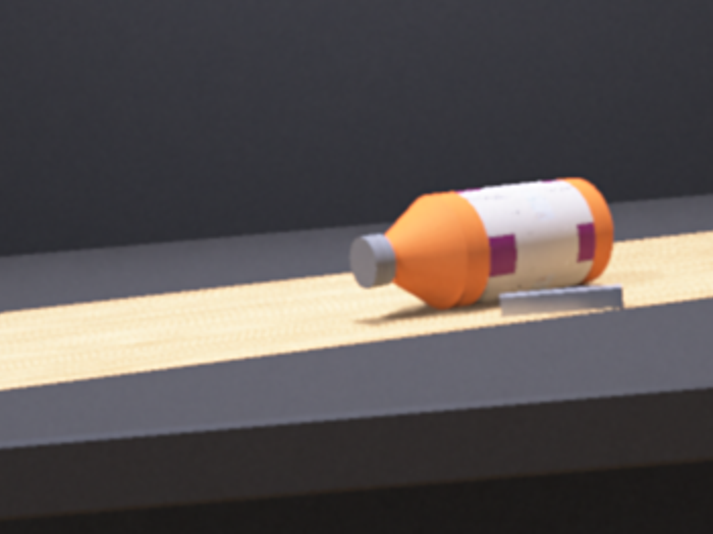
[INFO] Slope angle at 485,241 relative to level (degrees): 81°
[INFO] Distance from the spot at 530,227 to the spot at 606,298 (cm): 7.5 centimeters
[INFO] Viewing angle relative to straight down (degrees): 85°
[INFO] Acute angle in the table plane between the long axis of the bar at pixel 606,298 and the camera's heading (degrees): 82°
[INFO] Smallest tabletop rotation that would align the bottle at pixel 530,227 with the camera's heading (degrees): 61°
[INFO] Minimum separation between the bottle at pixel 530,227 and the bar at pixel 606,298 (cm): 2.4 centimeters
